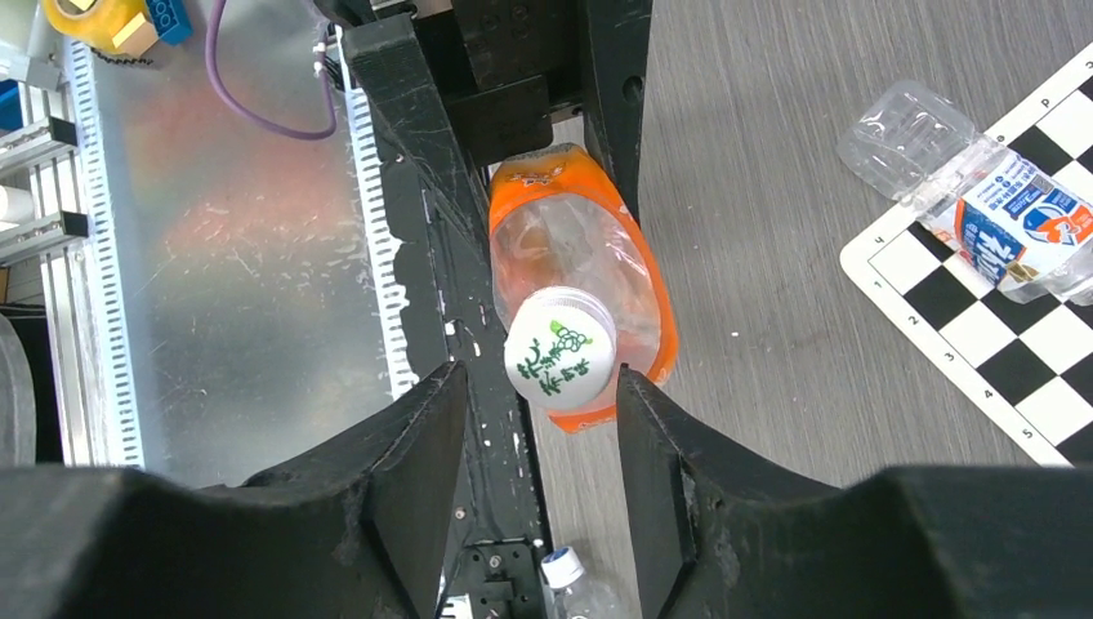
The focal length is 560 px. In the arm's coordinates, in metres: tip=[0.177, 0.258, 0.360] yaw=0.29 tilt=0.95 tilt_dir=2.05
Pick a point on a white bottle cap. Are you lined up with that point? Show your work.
White bottle cap: at (560, 344)
Where the gripper would land if lowered straight down: (538, 374)
Error right in the image ≈ 0.007 m
Error up in the image ≈ 0.008 m
Image right, in the arm's axes = (cos(yaw), sin(yaw)) = (cos(0.29), sin(0.29)) = (0.958, 0.286)
Image up, in the arm's axes = (-sin(yaw), cos(yaw)) = (-0.286, 0.958)
Move = error right × image right + error up × image up = 0.007 × (0.958, 0.286) + 0.008 × (-0.286, 0.958) = (0.004, 0.010) m
Goal = tip + move = (0.177, 0.258) + (0.004, 0.010) = (0.181, 0.268) m
Length of the move = √(0.004² + 0.010²) = 0.011 m
Lined up (within 0.02 m)? 0.011 < 0.02, so yes
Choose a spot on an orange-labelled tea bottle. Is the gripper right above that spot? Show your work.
Orange-labelled tea bottle: at (540, 199)
Where the gripper would land if lowered straight down: (538, 374)
Error right in the image ≈ -0.010 m
Error up in the image ≈ 0.057 m
Image right, in the arm's axes = (cos(yaw), sin(yaw)) = (cos(0.29), sin(0.29)) = (0.958, 0.286)
Image up, in the arm's axes = (-sin(yaw), cos(yaw)) = (-0.286, 0.958)
Move = error right × image right + error up × image up = -0.010 × (0.958, 0.286) + 0.057 × (-0.286, 0.958) = (-0.026, 0.052) m
Goal = tip + move = (0.177, 0.258) + (-0.026, 0.052) = (0.151, 0.310) m
Length of the move = √((-0.026)² + 0.052²) = 0.058 m
Lined up (within 0.02 m)? 0.058 ≥ 0.02, so no
